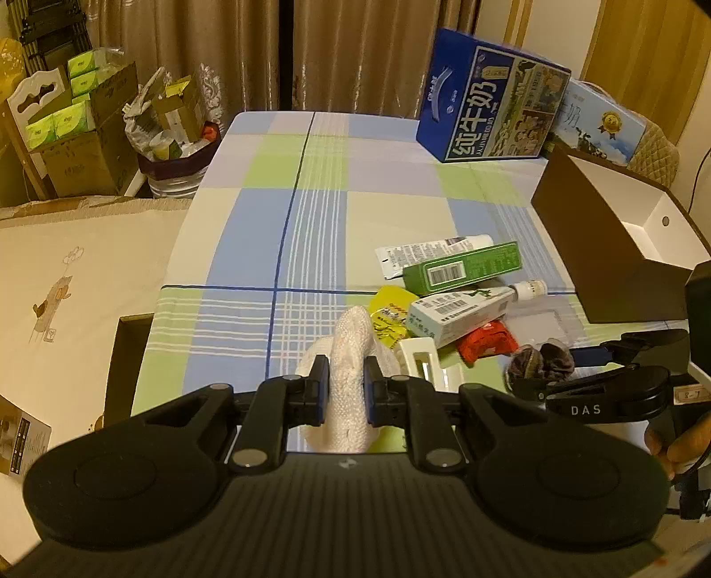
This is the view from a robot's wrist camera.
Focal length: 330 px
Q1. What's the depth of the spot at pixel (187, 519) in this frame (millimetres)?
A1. The depth is 40 mm.

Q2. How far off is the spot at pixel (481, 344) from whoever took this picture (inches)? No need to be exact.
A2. The depth is 11 in.

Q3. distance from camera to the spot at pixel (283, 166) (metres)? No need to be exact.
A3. It's 0.48 m away.

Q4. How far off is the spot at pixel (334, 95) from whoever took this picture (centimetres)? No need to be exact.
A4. I'd say 139 cm.

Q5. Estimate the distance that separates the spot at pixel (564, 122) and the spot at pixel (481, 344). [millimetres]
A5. The distance is about 593 mm.

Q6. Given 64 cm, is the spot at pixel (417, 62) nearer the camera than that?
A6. no

